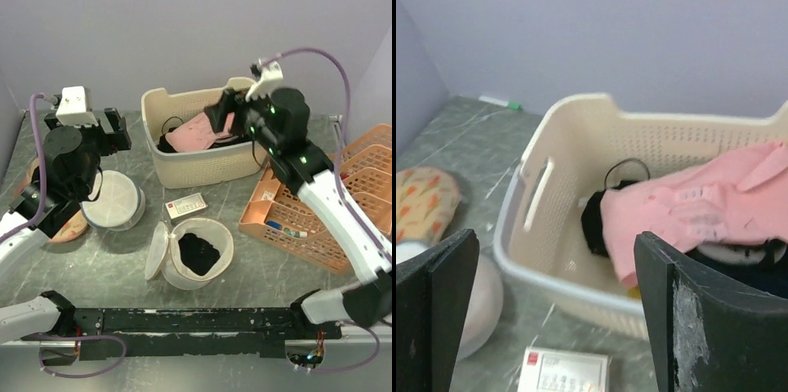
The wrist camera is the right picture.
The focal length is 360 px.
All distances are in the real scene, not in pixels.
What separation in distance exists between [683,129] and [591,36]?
0.693ft

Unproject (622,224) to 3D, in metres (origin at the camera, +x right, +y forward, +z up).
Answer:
(0.041, 0.493, -0.039)

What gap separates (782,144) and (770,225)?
0.10 m

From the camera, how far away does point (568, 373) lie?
1.440 feet

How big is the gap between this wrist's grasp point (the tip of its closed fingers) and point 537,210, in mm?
318

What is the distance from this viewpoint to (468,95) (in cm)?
85.4

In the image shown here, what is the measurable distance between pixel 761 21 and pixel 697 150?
0.17m

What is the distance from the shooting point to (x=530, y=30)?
59.8 centimetres

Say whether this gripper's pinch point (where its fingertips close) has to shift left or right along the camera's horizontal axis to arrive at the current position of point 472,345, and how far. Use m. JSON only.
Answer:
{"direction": "left", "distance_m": 0.149}

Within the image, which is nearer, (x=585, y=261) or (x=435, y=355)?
(x=435, y=355)

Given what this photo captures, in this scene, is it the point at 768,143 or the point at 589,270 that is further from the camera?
the point at 589,270

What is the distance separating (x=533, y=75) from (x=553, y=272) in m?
0.39

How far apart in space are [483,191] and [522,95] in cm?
23.2

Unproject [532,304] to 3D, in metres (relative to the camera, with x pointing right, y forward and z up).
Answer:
(-0.091, 0.531, -0.165)

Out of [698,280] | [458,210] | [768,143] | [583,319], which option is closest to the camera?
[698,280]

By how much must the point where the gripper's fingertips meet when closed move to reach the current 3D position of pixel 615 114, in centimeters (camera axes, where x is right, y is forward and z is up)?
(4.6, 33.6, 13.0)

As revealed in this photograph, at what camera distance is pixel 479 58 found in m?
0.73

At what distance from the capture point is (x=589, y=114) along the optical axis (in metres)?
0.49

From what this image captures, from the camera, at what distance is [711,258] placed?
448 millimetres

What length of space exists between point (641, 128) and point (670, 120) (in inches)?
1.65

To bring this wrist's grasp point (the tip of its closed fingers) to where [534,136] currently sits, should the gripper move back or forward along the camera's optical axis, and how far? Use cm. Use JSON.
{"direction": "forward", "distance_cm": 30.1}

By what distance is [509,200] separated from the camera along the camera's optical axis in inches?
15.71

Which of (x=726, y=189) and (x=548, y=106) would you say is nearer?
(x=726, y=189)

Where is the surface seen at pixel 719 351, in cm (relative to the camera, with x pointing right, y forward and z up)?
(2.4, 6.8, -2.9)

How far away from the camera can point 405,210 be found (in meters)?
0.62

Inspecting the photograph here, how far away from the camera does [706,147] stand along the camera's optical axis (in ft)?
1.63

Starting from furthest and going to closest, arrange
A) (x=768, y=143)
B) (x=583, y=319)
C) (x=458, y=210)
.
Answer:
1. (x=458, y=210)
2. (x=583, y=319)
3. (x=768, y=143)
